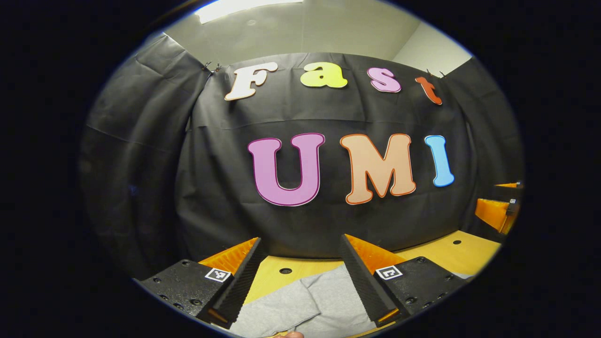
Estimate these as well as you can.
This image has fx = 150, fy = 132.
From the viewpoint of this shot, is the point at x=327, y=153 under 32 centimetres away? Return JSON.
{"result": false}

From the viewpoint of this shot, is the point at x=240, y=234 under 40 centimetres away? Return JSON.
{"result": false}

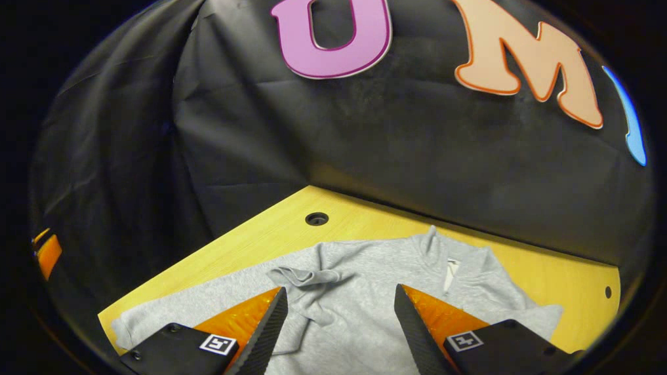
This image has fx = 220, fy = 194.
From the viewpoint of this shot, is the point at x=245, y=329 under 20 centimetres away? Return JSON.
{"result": true}

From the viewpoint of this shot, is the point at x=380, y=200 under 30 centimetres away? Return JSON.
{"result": false}

